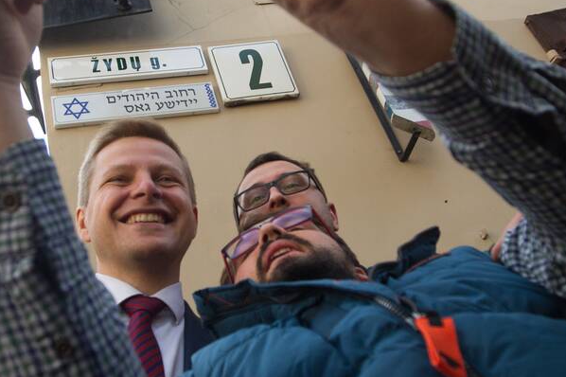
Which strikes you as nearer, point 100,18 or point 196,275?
point 196,275

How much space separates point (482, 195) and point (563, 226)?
176 centimetres

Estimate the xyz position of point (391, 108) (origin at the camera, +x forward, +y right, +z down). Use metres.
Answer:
(2.74, 0.44, -0.33)

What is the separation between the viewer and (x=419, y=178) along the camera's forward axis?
2.79m

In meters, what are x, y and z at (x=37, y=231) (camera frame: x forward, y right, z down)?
(0.81, -0.31, 0.05)

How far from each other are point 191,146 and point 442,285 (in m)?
1.53

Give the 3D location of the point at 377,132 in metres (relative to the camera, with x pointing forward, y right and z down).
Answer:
(2.92, 0.41, -0.25)

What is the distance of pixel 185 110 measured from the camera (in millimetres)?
2686

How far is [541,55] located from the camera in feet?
10.8

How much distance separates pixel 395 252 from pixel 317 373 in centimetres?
149

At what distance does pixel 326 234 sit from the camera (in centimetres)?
179

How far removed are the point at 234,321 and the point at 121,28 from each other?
195cm

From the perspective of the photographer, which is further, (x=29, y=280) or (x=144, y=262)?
(x=144, y=262)

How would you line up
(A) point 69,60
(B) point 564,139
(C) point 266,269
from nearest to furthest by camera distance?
(B) point 564,139 → (C) point 266,269 → (A) point 69,60

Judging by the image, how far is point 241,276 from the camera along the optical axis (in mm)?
1772

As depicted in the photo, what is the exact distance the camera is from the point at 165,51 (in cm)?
285

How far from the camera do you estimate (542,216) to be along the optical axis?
41.5 inches

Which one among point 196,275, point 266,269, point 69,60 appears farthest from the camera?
point 69,60

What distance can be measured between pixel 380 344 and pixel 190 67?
1981 mm

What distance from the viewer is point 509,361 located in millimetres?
1030

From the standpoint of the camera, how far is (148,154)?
188 cm

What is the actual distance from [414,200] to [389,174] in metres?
0.15
